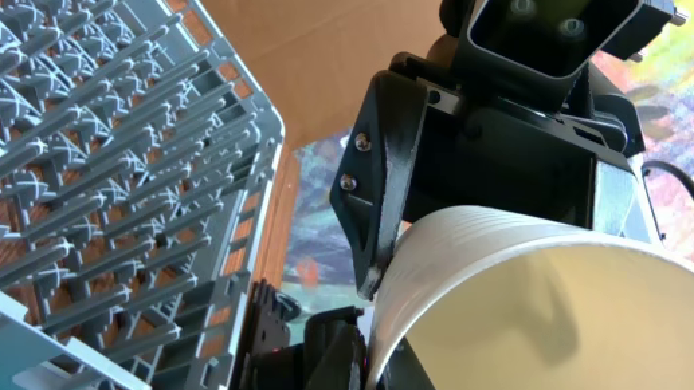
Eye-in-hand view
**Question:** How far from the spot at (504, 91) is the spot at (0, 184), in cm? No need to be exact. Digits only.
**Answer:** 39

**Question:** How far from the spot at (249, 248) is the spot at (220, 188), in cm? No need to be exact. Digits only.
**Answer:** 13

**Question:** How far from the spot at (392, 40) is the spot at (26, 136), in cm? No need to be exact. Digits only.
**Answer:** 64

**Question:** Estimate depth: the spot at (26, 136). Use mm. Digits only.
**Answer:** 379

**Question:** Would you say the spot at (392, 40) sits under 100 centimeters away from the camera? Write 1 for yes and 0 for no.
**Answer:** 1

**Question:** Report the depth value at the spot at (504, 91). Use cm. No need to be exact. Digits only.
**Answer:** 17

